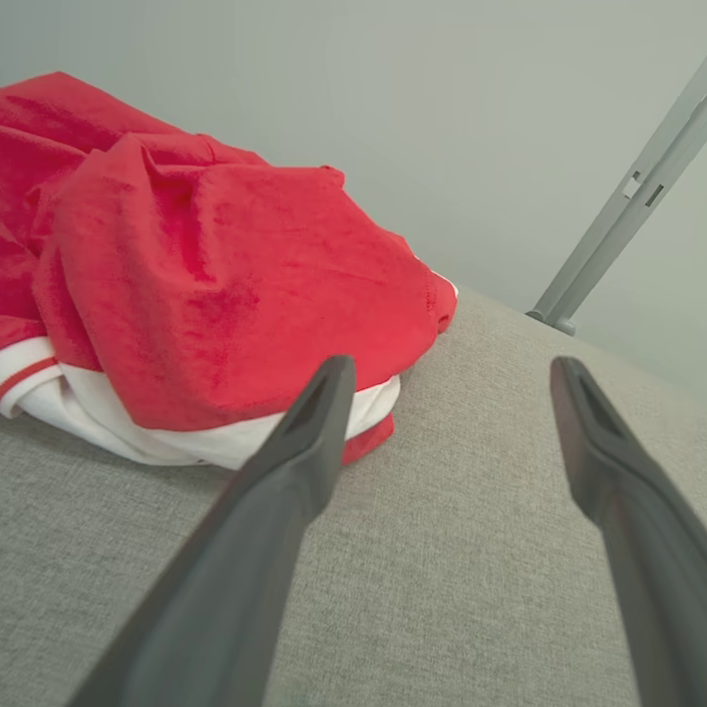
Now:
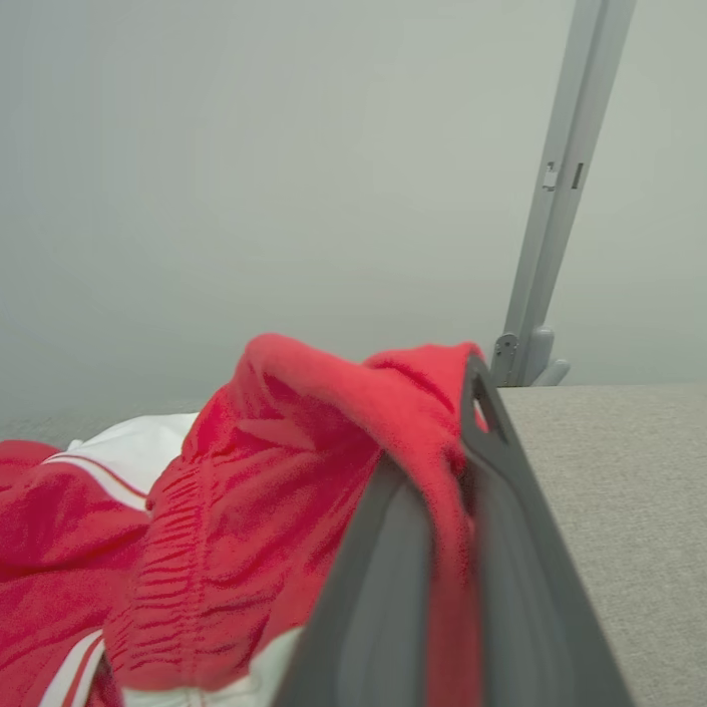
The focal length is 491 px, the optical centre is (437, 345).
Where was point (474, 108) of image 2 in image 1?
[595, 98]
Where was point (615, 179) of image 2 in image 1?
[684, 212]
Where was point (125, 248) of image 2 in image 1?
[262, 91]
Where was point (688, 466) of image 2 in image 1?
[664, 420]
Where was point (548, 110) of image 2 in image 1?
[654, 126]
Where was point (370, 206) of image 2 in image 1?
[475, 143]
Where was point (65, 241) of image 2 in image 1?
[218, 63]
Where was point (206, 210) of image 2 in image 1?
[342, 87]
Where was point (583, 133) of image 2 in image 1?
[674, 159]
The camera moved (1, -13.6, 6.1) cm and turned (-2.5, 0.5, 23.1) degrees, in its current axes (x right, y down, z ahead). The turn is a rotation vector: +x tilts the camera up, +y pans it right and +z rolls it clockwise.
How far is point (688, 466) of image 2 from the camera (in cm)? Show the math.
In image 1: (664, 420)
Lens distortion: small
Without the rotation = (664, 420) rotated by (2.5, -0.5, -23.1) degrees = (665, 305)
Parallax in y = 305 - 466 = -161 px
Pixels from centre = 305 - 345 = -40 px
Depth = (focal length * move down - pixels from centre * move ahead) / parallax = (491 * (-13.6) - (-40) * 6.1) / (-161) = (-6677.6 - (-244)) / (-161) = -6433.6 / (-161) = 40.0 cm
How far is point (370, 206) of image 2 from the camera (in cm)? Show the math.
In image 1: (475, 143)
Lens distortion: small
Without the rotation = (475, 143) rotated by (2.5, -0.5, -23.1) degrees = (383, 120)
Parallax in y = 120 - 206 = -86 px
Pixels from centre = 120 - 345 = -225 px
Depth = (focal length * move down - pixels from centre * move ahead) / parallax = (491 * (-13.6) - (-225) * 6.1) / (-86) = (-6677.6 - (-1372.5)) / (-86) = -5305.1 / (-86) = 61.7 cm
